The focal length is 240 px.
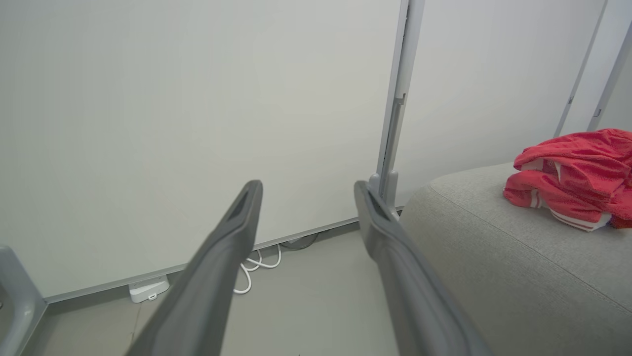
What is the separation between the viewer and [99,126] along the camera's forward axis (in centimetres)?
45.6

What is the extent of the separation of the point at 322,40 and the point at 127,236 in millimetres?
656

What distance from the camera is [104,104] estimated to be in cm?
44.7

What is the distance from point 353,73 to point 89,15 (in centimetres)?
55.0

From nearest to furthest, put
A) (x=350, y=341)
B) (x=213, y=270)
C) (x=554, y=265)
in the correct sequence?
(x=213, y=270)
(x=554, y=265)
(x=350, y=341)

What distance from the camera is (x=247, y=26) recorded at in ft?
1.63

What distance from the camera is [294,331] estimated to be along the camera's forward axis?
569 mm

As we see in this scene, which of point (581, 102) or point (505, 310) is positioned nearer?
point (505, 310)

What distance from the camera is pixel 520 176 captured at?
406mm

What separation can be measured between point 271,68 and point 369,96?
0.29 metres

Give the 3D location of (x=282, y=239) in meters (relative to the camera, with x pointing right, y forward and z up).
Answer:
(-0.106, 0.757, -0.215)

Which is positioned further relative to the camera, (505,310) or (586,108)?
(586,108)

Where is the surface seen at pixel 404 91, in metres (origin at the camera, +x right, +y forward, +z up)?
(0.269, 0.729, 0.241)

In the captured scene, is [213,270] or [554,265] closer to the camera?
[213,270]

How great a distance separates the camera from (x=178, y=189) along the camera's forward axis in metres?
0.57

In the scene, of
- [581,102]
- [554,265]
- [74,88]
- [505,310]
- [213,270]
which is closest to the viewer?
[213,270]

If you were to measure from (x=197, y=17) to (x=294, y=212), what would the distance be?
21.06 inches

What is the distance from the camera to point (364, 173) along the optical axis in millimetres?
797

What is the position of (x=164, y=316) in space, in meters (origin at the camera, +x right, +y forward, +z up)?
(-0.033, 0.051, -0.032)

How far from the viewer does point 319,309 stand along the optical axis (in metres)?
0.62

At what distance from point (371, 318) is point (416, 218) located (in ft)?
0.93

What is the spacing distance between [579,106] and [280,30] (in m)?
1.46

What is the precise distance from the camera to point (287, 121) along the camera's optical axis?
0.61 meters
